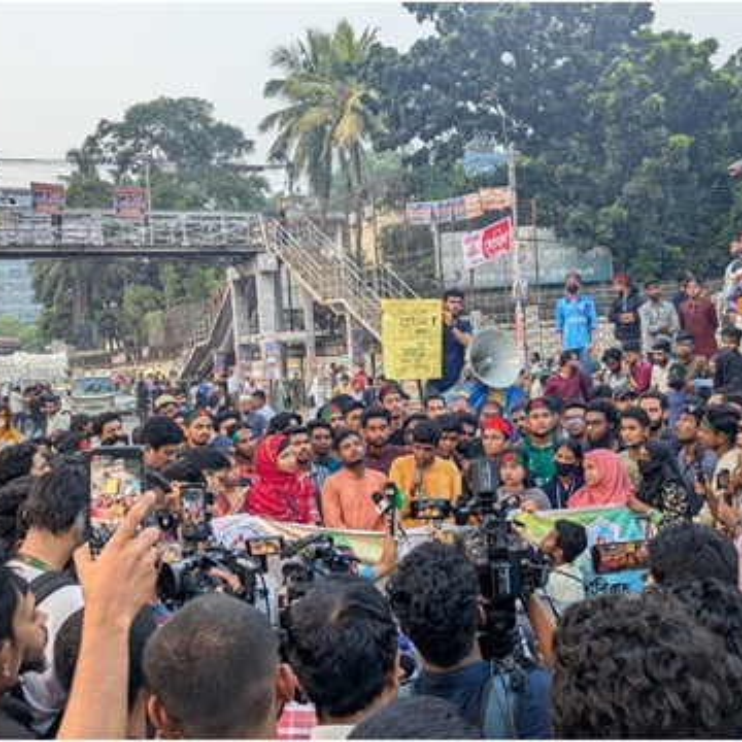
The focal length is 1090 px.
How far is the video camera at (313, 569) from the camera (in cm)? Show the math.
Opposite edges: (280, 596), (359, 561)
True span ≈ 31.0 cm
Apparent span = √((359 - 280)² + (596 - 561)²) = 86 px
Distance = focal length × true span / apparent span = 1090 × 31.0 / 86 = 392.9 cm
